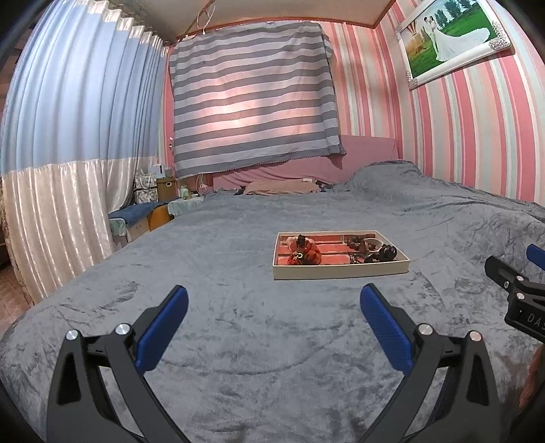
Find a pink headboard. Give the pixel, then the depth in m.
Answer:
(307, 170), 2.014 m

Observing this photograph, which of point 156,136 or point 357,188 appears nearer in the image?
point 357,188

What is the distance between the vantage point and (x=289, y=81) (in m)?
1.766

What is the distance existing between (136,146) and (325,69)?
2.141 m

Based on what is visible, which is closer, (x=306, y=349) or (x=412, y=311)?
(x=306, y=349)

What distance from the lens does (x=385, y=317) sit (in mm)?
82

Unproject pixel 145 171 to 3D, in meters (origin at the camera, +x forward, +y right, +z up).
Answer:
(2.023, -1.453, 0.593)

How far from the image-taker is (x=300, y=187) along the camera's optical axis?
1.867m

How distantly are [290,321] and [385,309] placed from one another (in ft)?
0.867

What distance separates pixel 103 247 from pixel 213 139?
1457 millimetres

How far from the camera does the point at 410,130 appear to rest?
5.284 feet

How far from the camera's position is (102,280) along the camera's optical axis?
0.420m

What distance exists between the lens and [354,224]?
83.7 cm

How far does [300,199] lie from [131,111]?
1.924m

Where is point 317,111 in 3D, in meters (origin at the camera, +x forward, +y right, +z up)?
(1.845, 0.437, 1.108)

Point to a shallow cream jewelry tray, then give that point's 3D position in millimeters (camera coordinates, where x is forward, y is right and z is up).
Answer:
(341,271), at (437, 149, -105)

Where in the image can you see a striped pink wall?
(477, 136)

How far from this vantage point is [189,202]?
196.3cm

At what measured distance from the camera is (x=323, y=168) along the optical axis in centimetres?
200.2

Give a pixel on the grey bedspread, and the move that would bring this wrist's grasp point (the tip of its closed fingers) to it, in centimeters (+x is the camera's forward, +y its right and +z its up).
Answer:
(238, 324), offset (18.5, -5.6, -13.1)

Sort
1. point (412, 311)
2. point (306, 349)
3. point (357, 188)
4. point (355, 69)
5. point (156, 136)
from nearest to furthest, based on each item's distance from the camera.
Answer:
point (306, 349)
point (412, 311)
point (357, 188)
point (355, 69)
point (156, 136)
